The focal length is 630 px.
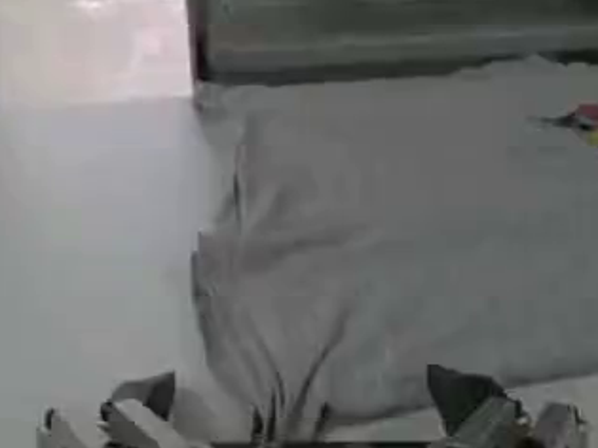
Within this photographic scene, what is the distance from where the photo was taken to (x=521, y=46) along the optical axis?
3.936 feet

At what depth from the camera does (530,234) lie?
330 mm

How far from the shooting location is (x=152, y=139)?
19.18 inches

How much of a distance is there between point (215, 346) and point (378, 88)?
1.335ft

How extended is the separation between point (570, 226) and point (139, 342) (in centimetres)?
23.0

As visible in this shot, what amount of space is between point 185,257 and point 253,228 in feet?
0.14

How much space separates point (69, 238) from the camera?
0.34 m

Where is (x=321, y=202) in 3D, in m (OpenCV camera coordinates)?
(0.013, -0.013, 0.373)

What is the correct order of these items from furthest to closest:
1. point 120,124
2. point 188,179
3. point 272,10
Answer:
point 272,10 → point 120,124 → point 188,179

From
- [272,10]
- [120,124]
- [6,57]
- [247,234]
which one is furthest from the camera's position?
[6,57]

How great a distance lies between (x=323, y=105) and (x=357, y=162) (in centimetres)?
14.0

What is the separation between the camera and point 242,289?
0.941 ft

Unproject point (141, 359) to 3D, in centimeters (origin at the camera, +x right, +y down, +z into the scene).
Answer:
(-6.2, 5.4, 24.4)

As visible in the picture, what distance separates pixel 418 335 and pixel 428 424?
47mm

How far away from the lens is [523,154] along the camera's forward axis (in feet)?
1.44

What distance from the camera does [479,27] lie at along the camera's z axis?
1.25m

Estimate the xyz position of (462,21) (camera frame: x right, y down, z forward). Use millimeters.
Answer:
(332, -413, 1304)

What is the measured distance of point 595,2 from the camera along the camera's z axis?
149.0 cm

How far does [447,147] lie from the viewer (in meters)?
0.45

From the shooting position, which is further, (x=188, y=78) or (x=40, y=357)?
(x=188, y=78)

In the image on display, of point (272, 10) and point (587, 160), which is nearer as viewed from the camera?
point (587, 160)

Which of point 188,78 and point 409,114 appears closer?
point 409,114

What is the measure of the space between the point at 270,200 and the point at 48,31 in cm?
146.6
